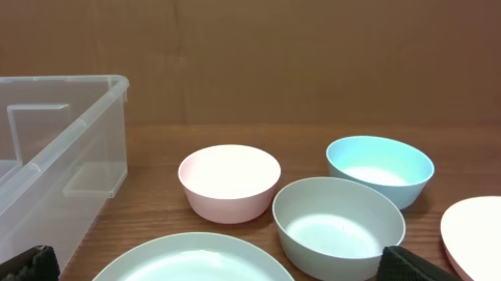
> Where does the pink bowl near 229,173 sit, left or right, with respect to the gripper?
right
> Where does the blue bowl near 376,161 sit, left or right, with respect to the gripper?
right
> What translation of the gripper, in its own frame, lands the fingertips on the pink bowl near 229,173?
1.9 cm right, 15.2 cm down, 31.9 cm forward
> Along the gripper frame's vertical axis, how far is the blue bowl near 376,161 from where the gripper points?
14.0 cm down
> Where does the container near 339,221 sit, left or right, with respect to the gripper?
right
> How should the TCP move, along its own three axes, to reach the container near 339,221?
13.8 cm right, 16.2 cm down, 23.1 cm forward
